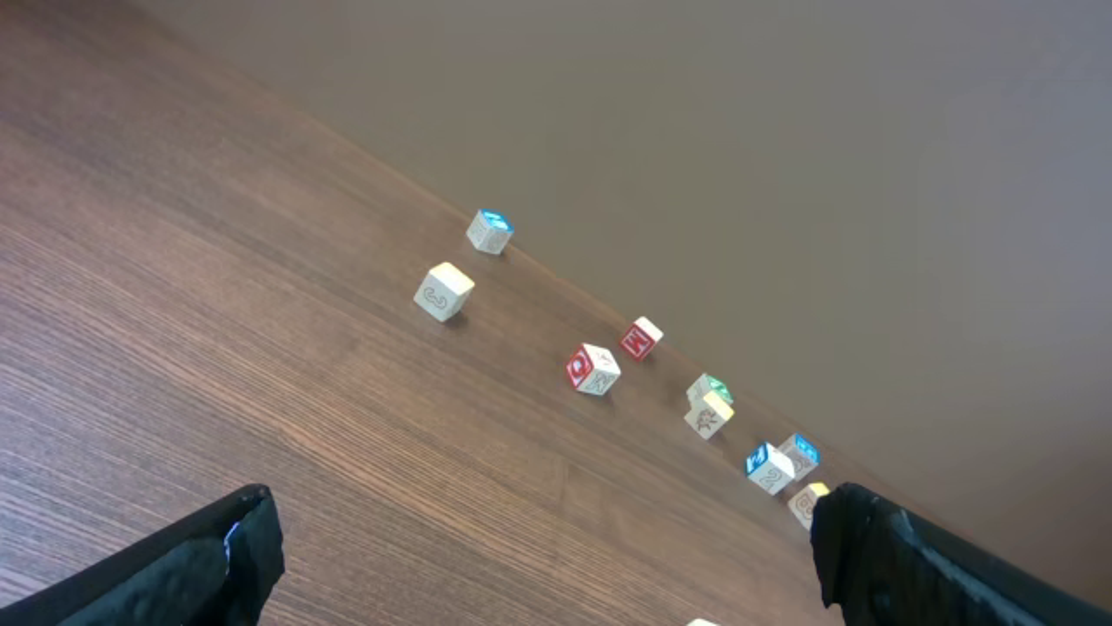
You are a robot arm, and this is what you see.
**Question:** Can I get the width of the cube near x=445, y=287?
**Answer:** 3.4 cm

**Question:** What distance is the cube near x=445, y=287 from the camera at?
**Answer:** 42.3 cm

